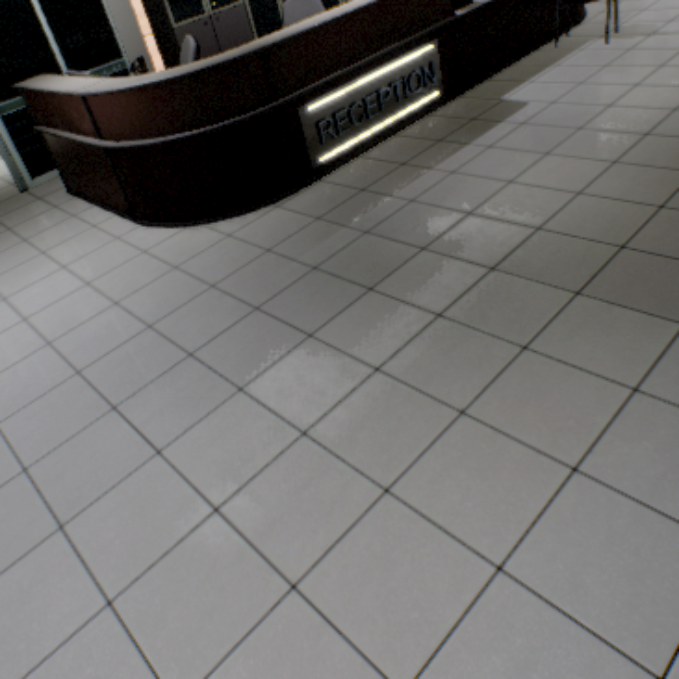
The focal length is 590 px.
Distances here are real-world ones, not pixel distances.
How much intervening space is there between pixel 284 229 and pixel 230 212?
598 millimetres

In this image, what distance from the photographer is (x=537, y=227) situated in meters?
3.70

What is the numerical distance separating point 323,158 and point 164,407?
272 centimetres

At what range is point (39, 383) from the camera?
349cm

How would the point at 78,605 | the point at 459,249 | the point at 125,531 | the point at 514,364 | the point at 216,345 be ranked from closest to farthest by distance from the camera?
the point at 78,605 < the point at 125,531 < the point at 514,364 < the point at 216,345 < the point at 459,249

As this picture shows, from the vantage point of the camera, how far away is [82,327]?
12.7 feet

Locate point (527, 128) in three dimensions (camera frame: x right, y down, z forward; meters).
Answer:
(1.57, -1.79, 4.90)

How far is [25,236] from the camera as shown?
538 centimetres

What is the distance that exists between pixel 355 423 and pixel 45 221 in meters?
4.38

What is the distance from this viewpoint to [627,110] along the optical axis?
477cm

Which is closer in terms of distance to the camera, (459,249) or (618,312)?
(618,312)

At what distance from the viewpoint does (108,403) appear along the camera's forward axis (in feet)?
10.5

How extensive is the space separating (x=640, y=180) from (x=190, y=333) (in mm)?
3044

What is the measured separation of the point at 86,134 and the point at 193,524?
371 cm

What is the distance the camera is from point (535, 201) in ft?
13.0

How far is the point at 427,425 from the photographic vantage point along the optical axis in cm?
266

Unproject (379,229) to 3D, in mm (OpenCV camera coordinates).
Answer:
(268, -787, 4089)

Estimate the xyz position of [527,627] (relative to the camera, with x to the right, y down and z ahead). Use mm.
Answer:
(565, 861, 1973)

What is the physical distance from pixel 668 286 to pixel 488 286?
859 mm

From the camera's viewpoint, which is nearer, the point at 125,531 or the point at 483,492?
the point at 483,492

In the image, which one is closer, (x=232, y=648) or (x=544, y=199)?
(x=232, y=648)

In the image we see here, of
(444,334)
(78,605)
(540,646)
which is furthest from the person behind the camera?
(444,334)

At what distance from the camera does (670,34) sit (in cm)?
603
